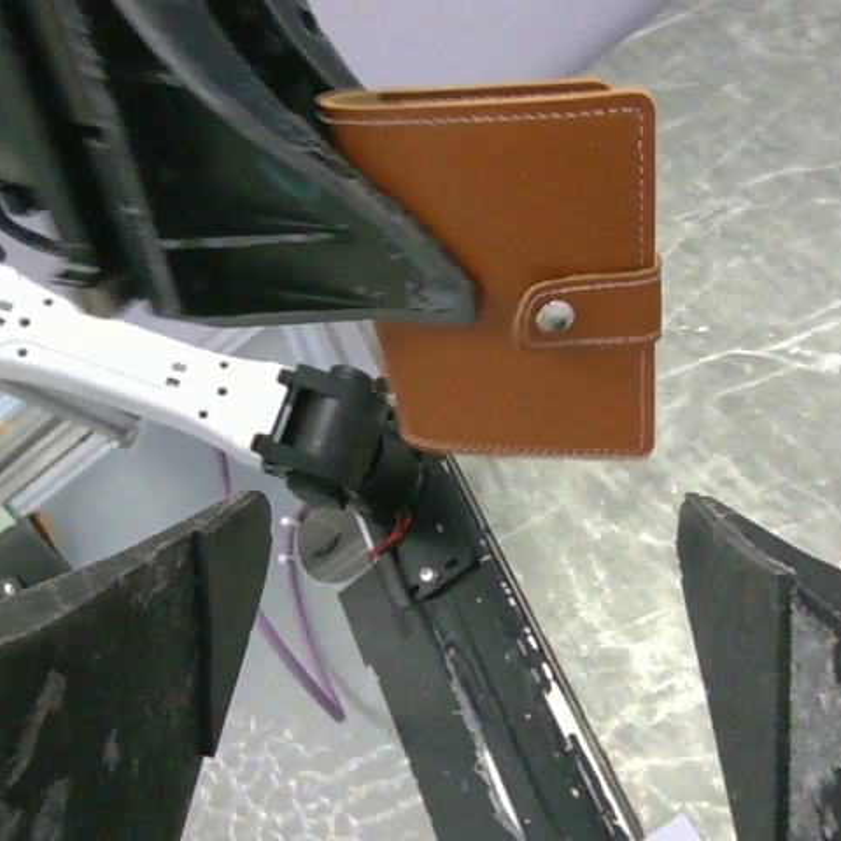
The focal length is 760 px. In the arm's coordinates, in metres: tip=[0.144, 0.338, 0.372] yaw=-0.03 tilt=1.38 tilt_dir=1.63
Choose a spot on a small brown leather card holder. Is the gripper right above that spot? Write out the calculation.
Small brown leather card holder: pixel (512, 162)
Going straight down, the gripper lands at: (753, 717)
Offset right in the image ~ 0.014 m, after correcting for the viewing angle (in raw pixels, the point is left of the landing spot)
Offset up in the image ~ 0.079 m
Image right, in the arm's axes = (cos(yaw), sin(yaw)) = (cos(-0.03), sin(-0.03)) = (1.000, -0.030)
Image up, in the arm's axes = (-sin(yaw), cos(yaw)) = (0.030, 1.000)
Move = offset right * image right + offset up * image up = 0.014 * (1.000, -0.030) + 0.079 * (0.030, 1.000) = (0.016, 0.079) m
New position = tip + move = (0.144, 0.338) + (0.016, 0.079) = (0.160, 0.417) m
Length of the move = sqrt(0.016**2 + 0.079**2) = 0.081 m
Lined up (within 0.02 m)? 0.081 >= 0.02, so no
